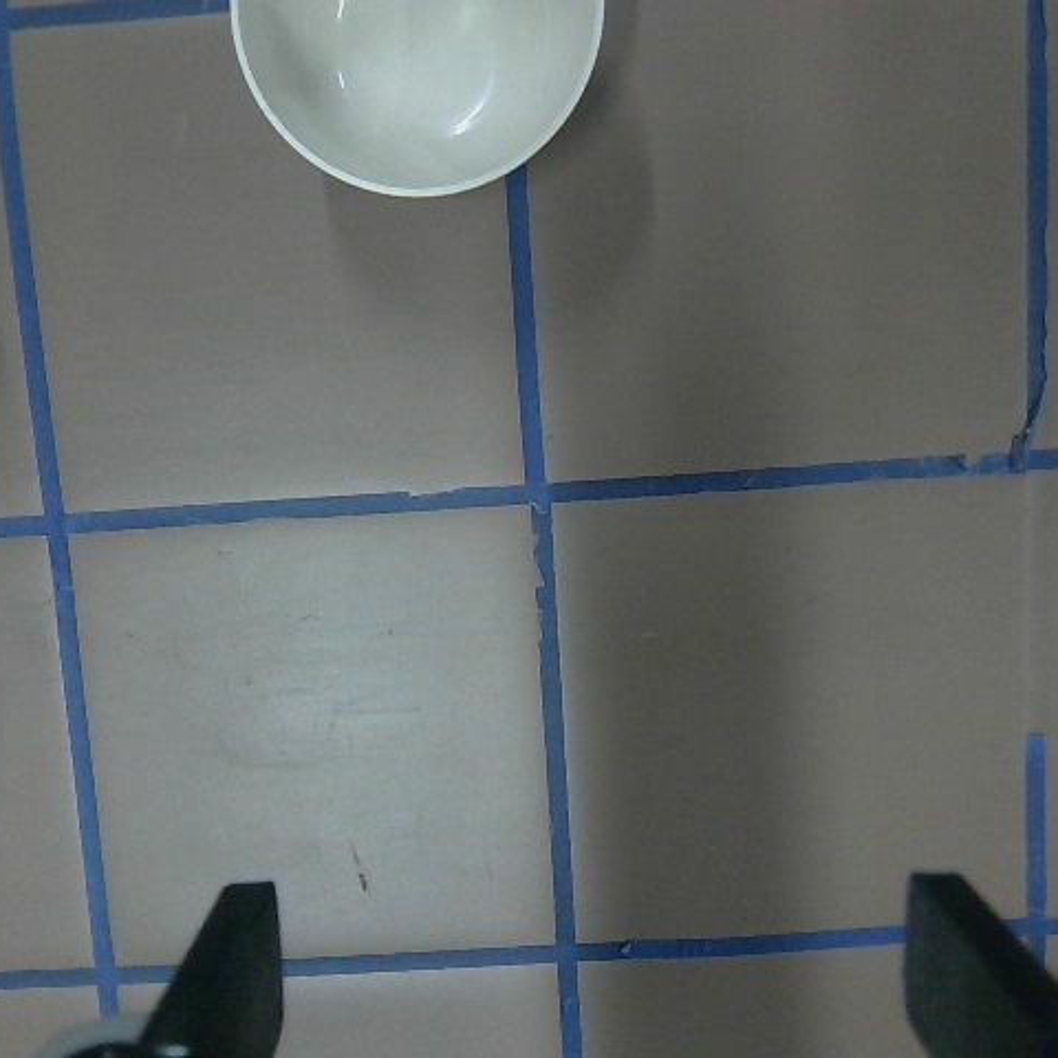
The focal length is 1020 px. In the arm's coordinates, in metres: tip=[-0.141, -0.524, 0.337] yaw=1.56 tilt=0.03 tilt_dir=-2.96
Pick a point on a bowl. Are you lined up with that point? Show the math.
Bowl: pixel (417, 76)
Spot straight below the gripper: (541, 593)
Gap right in the image ~ -0.054 m
Gap up in the image ~ 0.242 m
Image right, in the arm's axes = (cos(yaw), sin(yaw)) = (cos(1.56), sin(1.56)) = (0.011, 1.000)
Image up, in the arm's axes = (-sin(yaw), cos(yaw)) = (-1.000, 0.011)
Move = gap right * image right + gap up * image up = -0.054 * (0.011, 1.000) + 0.242 * (-1.000, 0.011) = (-0.243, -0.051) m
Target = tip + move = (-0.141, -0.524) + (-0.243, -0.051) = (-0.384, -0.575) m
Distance to move = sqrt((-0.243)**2 + (-0.051)**2) = 0.248 m
Lined up (within 0.02 m)? 0.248 >= 0.02, so no
